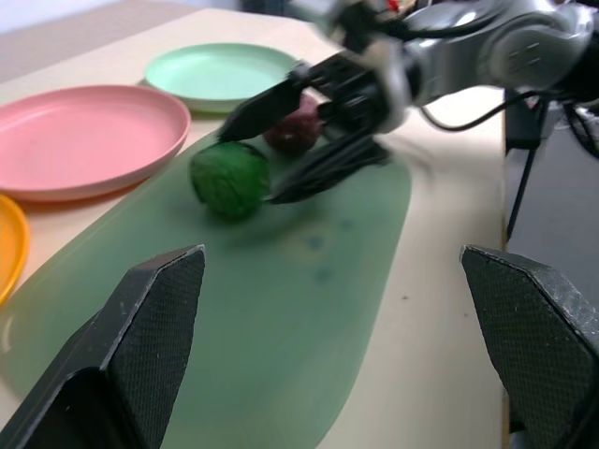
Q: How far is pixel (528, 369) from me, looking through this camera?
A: 7.3 centimetres
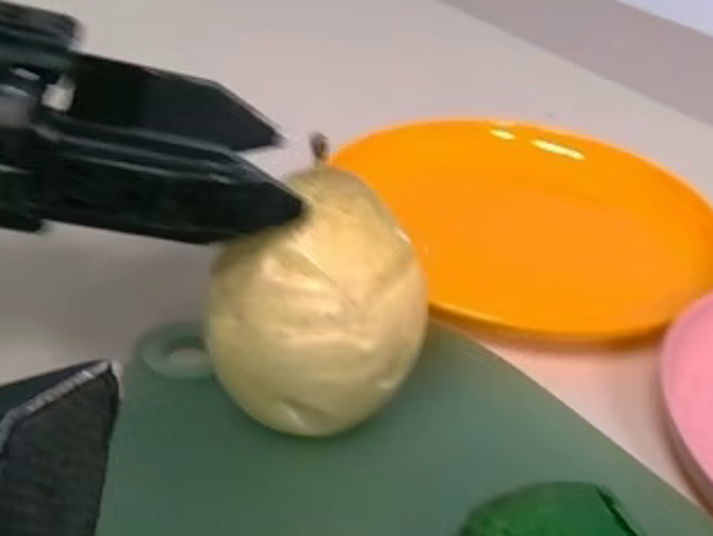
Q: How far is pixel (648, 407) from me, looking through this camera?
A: 34.0 centimetres
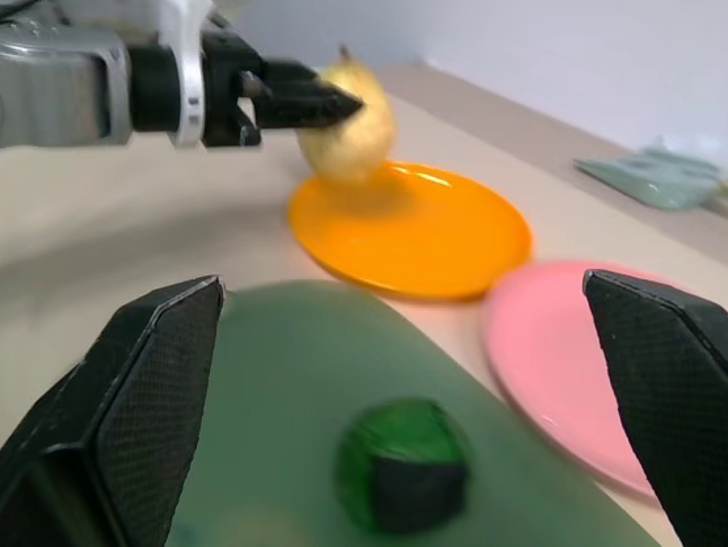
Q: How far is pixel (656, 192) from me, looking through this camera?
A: 54.6 centimetres
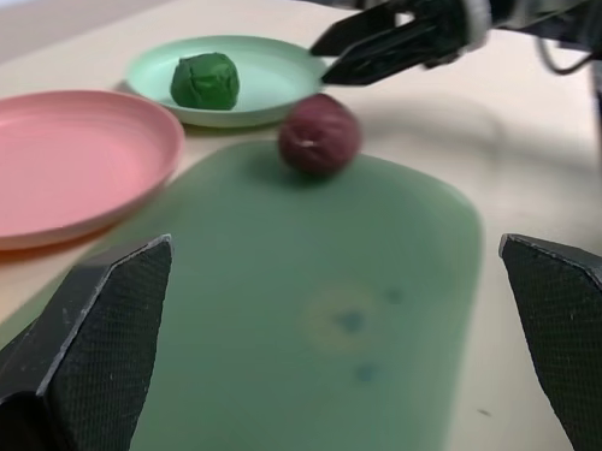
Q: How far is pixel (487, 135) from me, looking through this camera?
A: 41.5 centimetres
